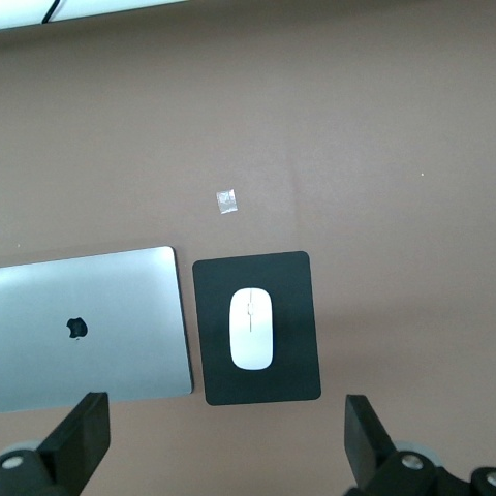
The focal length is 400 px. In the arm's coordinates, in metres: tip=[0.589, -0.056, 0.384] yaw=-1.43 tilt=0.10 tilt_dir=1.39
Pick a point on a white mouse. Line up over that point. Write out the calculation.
White mouse: at (251, 310)
Where the gripper would land: (273, 281)
Offset right in the picture: about -0.029 m
Offset up in the picture: about -0.036 m
Picture right, in the arm's axes = (cos(yaw), sin(yaw)) = (cos(-1.43), sin(-1.43)) = (0.140, -0.990)
Picture up, in the arm's axes = (-sin(yaw), cos(yaw)) = (0.990, 0.140)
Move = offset right * picture right + offset up * picture up = -0.029 * (0.140, -0.990) + (-0.036) * (0.990, 0.140) = (-0.040, 0.024) m
Target = tip + move = (0.589, -0.056) + (-0.040, 0.024) = (0.549, -0.032) m
Distance to move = sqrt((-0.040)^2 + 0.024^2) = 0.047 m
Lined up to begin with (within 0.02 m)? 0.047 >= 0.02, so no
